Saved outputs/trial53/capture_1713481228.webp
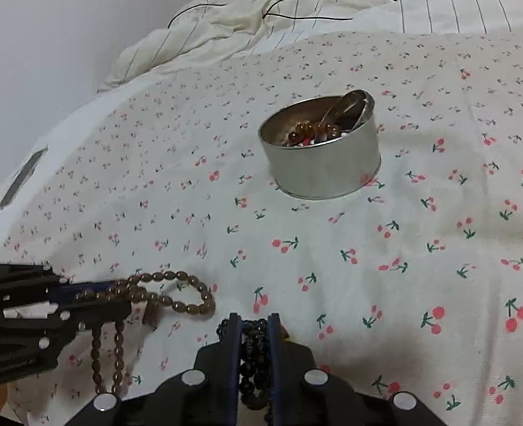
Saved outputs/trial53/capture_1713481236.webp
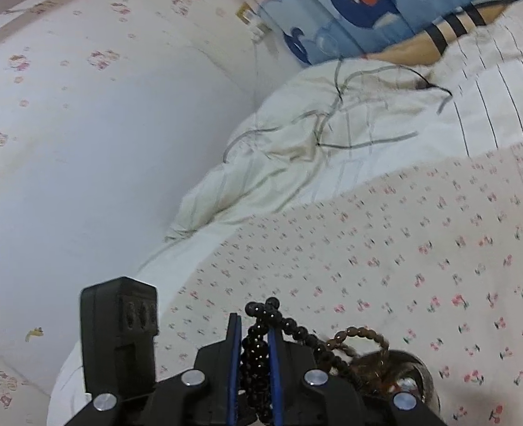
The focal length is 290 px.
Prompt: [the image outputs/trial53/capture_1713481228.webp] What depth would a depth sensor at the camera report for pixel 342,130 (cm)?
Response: Around 22.0 cm.

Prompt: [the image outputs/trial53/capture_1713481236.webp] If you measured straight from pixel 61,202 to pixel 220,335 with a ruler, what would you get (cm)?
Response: Around 61.4 cm.

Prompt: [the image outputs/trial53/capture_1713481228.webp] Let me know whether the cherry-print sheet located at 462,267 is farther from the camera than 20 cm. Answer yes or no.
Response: No.

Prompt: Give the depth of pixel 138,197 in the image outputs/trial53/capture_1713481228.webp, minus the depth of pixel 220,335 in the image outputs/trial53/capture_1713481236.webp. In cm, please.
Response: -11.3 cm.

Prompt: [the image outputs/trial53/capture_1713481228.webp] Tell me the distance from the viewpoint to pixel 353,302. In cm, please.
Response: Around 14.8 cm.

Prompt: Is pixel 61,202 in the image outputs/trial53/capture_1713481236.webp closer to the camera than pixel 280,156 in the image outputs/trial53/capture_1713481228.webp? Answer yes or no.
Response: No.

